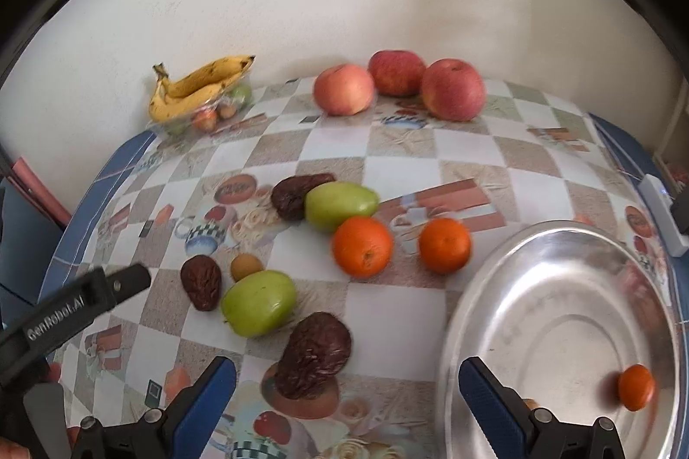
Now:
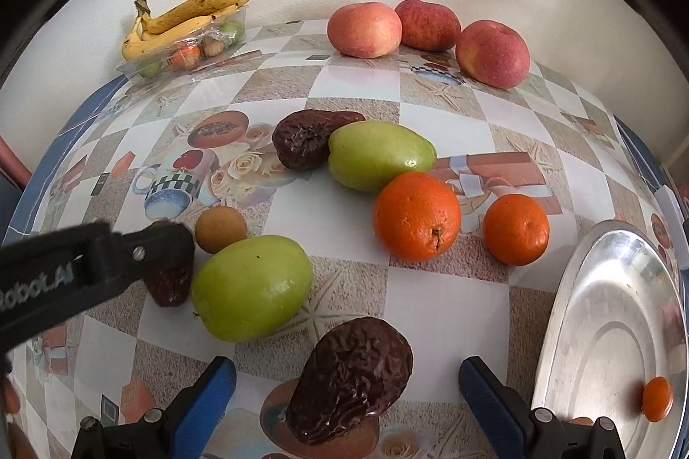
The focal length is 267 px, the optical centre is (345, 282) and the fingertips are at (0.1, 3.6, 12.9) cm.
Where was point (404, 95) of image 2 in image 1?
[370, 149]
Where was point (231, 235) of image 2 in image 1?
[247, 268]
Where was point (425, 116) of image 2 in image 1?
[385, 165]
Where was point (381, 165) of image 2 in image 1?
[334, 214]
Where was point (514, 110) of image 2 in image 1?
[470, 141]
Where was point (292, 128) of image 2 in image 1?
[281, 192]
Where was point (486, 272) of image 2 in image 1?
[425, 281]
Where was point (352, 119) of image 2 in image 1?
[322, 180]
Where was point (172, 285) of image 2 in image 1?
[206, 295]
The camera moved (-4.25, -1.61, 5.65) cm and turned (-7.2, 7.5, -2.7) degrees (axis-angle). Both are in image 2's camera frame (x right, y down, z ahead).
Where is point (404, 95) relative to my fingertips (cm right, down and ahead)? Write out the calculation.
In image 1: (370, 149)
Lens distortion: too large to triangulate
Depth ≈ 16.1 cm
Right of the camera ≈ 4.4 cm
Down from the camera ≈ -14.1 cm
Offset = (right, down, depth) - fingertips = (4.4, -14.1, 16.1) - (0.1, 3.6, 12.9) = (4.3, -17.7, 3.2) cm
Is that point where the fingertips would close? no
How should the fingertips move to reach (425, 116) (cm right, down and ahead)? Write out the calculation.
In image 1: (385, 165)
Lens distortion: too large to triangulate
Depth ≈ 15.2 cm
Right of the camera ≈ 5.5 cm
Down from the camera ≈ -11.4 cm
Offset = (right, down, depth) - fingertips = (5.5, -11.4, 15.2) - (0.1, 3.6, 12.9) = (5.4, -15.0, 2.3) cm
Is that point where the fingertips would close? no
